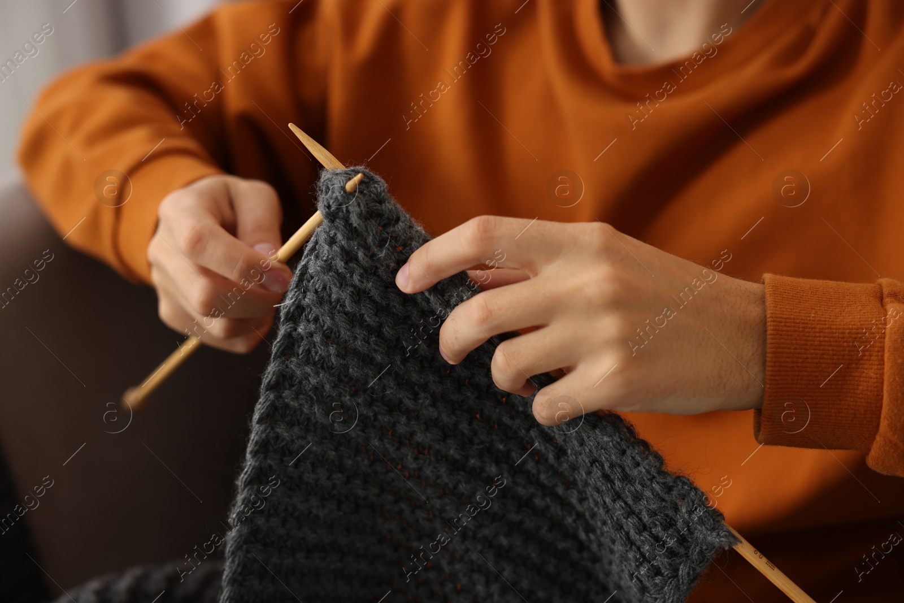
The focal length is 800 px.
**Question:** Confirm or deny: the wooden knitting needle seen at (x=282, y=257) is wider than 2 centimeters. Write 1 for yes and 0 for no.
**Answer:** 0

